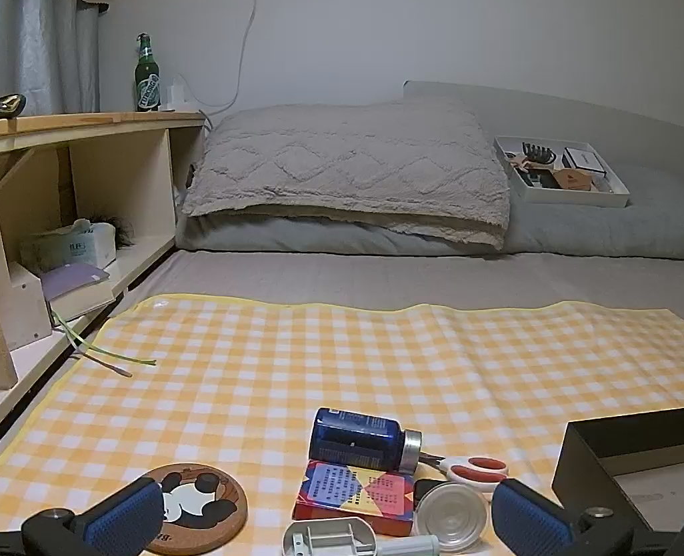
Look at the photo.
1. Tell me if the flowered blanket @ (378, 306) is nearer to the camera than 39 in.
No flowered blanket in view, so I can't say.
